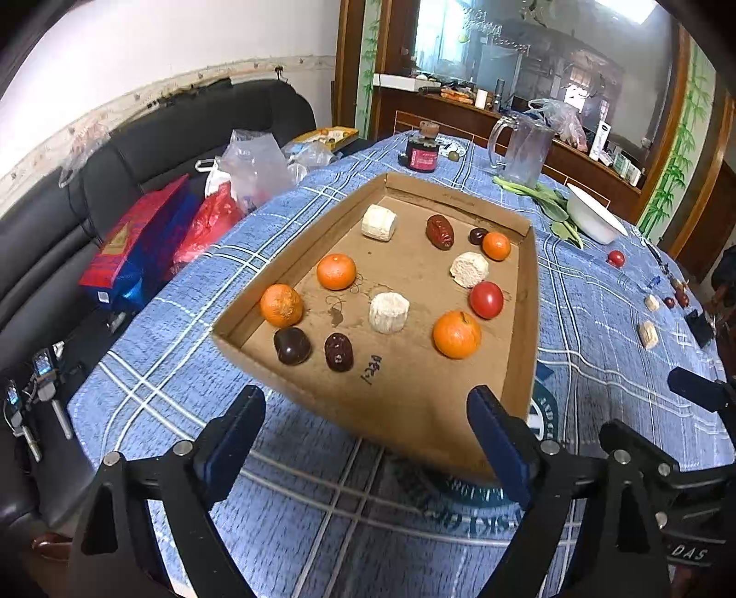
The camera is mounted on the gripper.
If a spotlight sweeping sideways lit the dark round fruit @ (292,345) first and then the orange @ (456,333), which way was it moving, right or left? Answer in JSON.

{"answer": "right"}

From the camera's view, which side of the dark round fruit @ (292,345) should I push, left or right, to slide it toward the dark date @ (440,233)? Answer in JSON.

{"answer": "left"}

